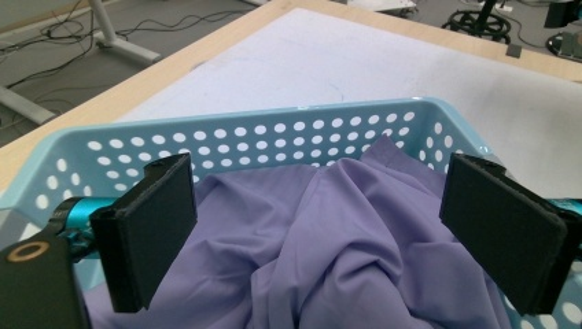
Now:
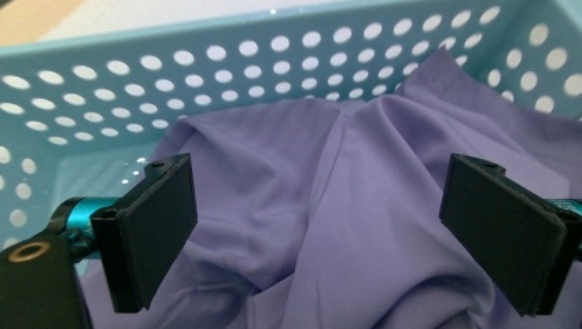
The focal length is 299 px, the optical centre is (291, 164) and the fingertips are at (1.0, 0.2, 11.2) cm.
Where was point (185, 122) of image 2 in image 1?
[213, 176]
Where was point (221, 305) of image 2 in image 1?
[232, 290]
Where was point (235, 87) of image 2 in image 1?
[249, 154]
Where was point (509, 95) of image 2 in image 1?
[431, 165]
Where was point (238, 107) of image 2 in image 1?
[249, 169]
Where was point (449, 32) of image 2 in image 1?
[386, 125]
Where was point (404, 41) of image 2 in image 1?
[358, 130]
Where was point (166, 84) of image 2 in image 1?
[205, 150]
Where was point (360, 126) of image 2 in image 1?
[329, 178]
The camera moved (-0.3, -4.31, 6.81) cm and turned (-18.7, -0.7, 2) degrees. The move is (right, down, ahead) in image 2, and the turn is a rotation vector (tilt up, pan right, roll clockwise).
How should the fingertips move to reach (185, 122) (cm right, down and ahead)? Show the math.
In image 1: (213, 176)
Lens distortion: small
Corrected for the turn = (213, 176) rotated by (18.7, 0.7, -2) degrees = (213, 79)
Disparity in y = 79 - 122 = -43 px
Pixels from centre = 79 - 164 = -85 px
Depth = (focal length * move down - pixels from centre * move ahead) / disparity = (299 * (-4.31) - (-85) * 6.81) / (-43) = (-1288.69 - (-578.85)) / (-43) = -709.84 / (-43) = 16.5 cm
Right of the camera = (x - centre x) * depth / focal length = (185 - 291) * 16.5 / 299 = -5.8 cm
Down from the camera = (y - centre y) * depth / focal length = (122 - 164) * 16.5 / 299 = -2.3 cm
Offset = (right, down, depth) - fingertips = (-5.8, -2.3, 16.5) - (1.0, 0.2, 11.2) = (-6.8, -2.5, 5.3) cm
Between the fingers? no
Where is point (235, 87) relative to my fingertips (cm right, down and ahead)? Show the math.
In image 1: (249, 154)
Lens distortion: small
Corrected for the turn = (249, 154) rotated by (18.7, 0.7, -2) degrees = (248, 53)
Disparity in y = 53 - 87 = -34 px
Pixels from centre = 53 - 164 = -111 px
Depth = (focal length * move down - pixels from centre * move ahead) / disparity = (299 * (-4.31) - (-111) * 6.81) / (-34) = (-1288.69 - (-755.91)) / (-34) = -532.78 / (-34) = 15.7 cm
Right of the camera = (x - centre x) * depth / focal length = (235 - 291) * 15.7 / 299 = -2.9 cm
Down from the camera = (y - centre y) * depth / focal length = (87 - 164) * 15.7 / 299 = -4.0 cm
Offset = (right, down, depth) - fingertips = (-2.9, -4.0, 15.7) - (1.0, 0.2, 11.2) = (-3.9, -4.2, 4.5) cm
Between the fingers? no
